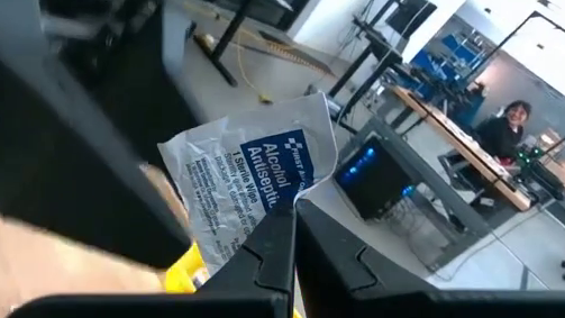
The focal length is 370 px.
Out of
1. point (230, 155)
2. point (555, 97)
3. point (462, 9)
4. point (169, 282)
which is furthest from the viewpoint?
point (462, 9)

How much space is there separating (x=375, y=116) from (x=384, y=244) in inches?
40.11

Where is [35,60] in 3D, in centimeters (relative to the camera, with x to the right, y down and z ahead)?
(-4.9, -2.0, 6.9)

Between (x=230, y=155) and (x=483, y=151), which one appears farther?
(x=483, y=151)

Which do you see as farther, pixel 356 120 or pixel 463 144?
pixel 356 120

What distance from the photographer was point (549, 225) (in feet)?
13.402

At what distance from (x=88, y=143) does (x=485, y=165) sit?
274.3 cm

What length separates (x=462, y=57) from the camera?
368.1 cm

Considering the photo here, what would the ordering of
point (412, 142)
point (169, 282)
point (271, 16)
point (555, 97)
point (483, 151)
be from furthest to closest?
1. point (271, 16)
2. point (555, 97)
3. point (412, 142)
4. point (483, 151)
5. point (169, 282)

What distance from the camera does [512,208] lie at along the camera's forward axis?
260.2 centimetres

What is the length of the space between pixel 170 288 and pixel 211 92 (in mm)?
2402

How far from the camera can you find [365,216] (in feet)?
9.198

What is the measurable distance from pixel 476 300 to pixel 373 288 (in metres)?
0.024

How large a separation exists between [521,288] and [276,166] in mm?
4432

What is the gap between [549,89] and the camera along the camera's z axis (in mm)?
3492

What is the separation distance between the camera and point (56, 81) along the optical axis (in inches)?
2.79

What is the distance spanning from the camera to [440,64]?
359.7cm

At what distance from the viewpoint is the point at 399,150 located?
2729 millimetres

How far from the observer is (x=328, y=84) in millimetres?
4356

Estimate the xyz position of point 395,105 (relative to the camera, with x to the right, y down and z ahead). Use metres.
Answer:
(0.954, -0.458, 3.118)

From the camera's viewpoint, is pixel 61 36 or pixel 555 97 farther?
pixel 555 97

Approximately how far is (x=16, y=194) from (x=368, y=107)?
160.47 inches

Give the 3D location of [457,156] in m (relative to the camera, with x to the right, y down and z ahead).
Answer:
(1.311, -0.019, 2.797)
